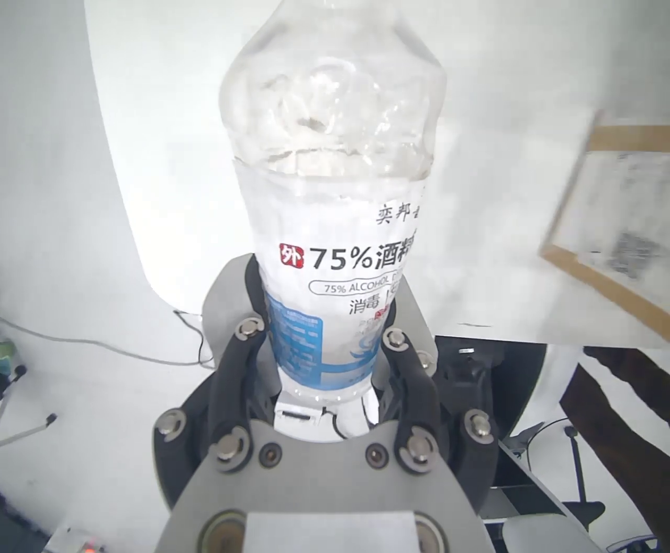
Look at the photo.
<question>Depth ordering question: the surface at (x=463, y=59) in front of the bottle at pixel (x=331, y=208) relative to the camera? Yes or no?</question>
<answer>No</answer>
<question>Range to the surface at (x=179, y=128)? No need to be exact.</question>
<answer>19 centimetres</answer>
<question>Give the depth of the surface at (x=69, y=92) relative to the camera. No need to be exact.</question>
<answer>68 centimetres</answer>
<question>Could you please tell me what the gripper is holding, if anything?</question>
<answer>It is holding a clear plastic bottle with a white and blue label.</answer>
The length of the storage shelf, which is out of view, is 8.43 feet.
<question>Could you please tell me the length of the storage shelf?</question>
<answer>The storage shelf is 8.43 feet long.</answer>
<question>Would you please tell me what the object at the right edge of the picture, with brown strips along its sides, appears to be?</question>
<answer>It appears to be a flat, pale package or sheet edged with brown tape.</answer>
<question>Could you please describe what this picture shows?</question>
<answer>A robotic gripper holds a clear plastic bottle labelled as 75% alcohol in front of a white surface, with a taped package at the right and cables on the pale floor.</answer>
